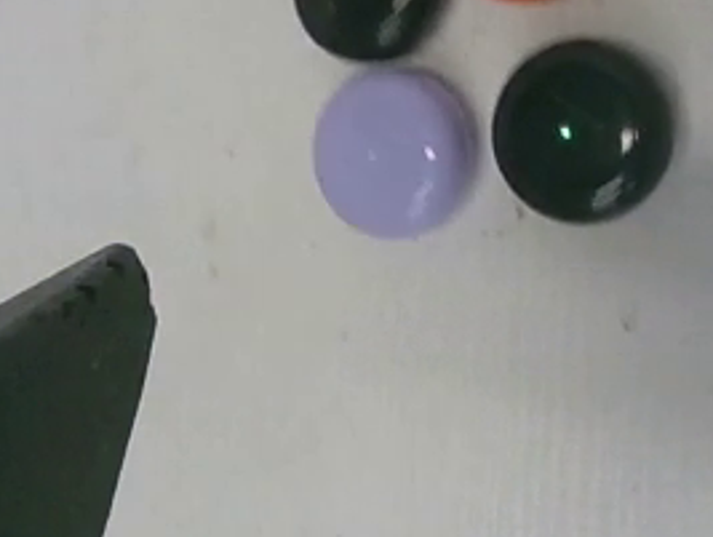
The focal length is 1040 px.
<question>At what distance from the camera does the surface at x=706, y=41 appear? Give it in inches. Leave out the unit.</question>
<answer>10.3</answer>
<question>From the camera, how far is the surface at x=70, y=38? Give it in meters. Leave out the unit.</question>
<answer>0.390</answer>
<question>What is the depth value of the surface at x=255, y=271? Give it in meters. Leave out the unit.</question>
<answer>0.352</answer>
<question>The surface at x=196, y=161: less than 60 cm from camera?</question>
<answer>Yes.</answer>
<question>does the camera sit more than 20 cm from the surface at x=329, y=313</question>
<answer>Yes.</answer>
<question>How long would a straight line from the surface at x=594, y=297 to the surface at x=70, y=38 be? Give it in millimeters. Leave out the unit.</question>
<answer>221</answer>
